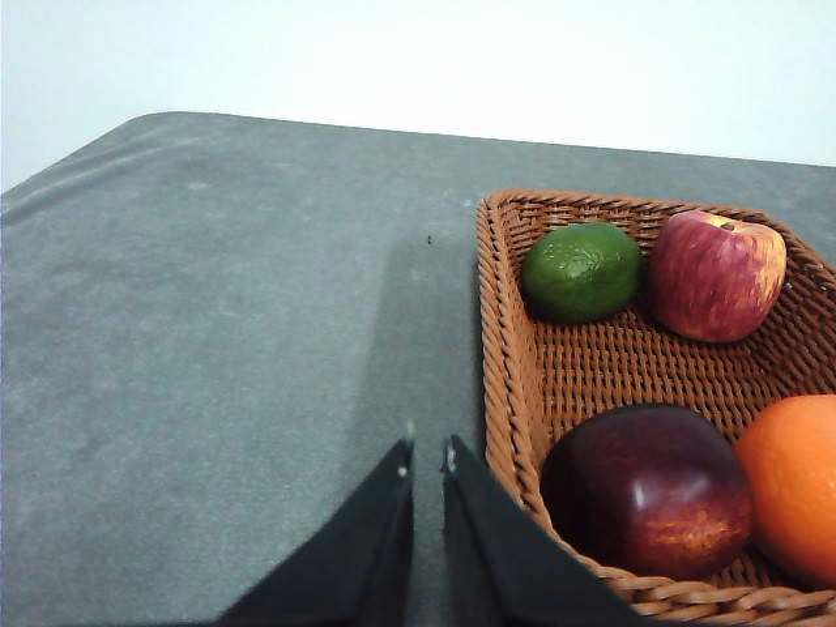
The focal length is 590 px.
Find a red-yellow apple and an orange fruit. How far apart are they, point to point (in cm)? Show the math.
Red-yellow apple: pixel (715, 273), depth ≈ 31.8 cm
Orange fruit: pixel (788, 447), depth ≈ 21.0 cm
Difference across the image ≈ 7.3 cm
Depth difference = 31.8 − 21.0 = 10.8 cm
Distance = √(difference across the image² + depth difference²) = √(7.3² + 10.8²) = 13.0 cm
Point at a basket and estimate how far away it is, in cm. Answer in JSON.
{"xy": [553, 375], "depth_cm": 31.9}
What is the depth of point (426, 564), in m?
0.232
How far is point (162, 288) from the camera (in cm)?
38.6
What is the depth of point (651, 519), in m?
0.184
